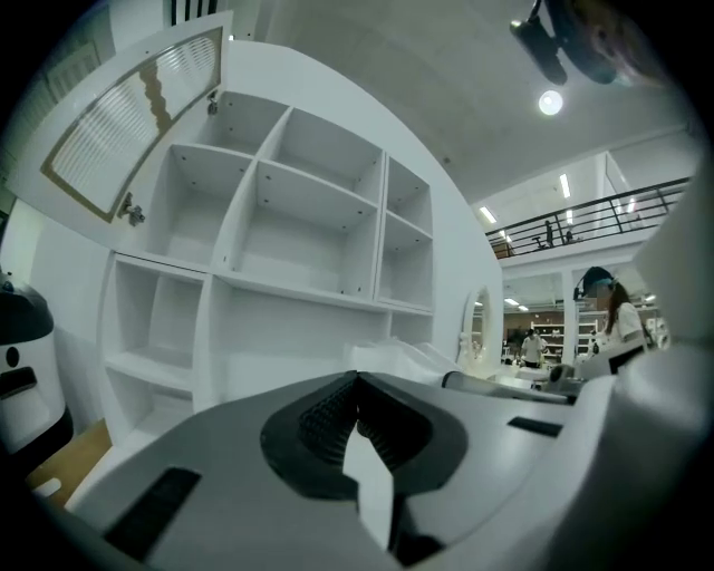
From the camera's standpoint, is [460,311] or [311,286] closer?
[311,286]

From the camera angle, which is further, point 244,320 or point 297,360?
point 297,360

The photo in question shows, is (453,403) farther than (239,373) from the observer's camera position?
No

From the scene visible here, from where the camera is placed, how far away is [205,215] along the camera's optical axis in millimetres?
468

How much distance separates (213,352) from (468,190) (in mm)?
6055

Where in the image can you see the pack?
[407, 359]

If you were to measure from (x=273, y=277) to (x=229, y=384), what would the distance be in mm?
425

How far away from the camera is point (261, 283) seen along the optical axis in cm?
34.7

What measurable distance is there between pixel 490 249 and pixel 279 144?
2336mm

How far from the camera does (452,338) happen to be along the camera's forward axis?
1.098 m

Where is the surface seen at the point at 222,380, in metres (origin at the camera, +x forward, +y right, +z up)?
(0.427, -0.438, -0.311)

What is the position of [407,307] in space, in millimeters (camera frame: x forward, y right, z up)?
(547, 174, -68)

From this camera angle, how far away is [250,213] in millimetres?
487

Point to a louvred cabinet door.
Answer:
(128, 123)

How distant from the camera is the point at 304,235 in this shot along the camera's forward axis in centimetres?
64.5

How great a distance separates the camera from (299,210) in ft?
1.906

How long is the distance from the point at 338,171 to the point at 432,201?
47.2 cm

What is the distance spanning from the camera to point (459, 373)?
0.131 m

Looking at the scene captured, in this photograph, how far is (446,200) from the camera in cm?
130.1
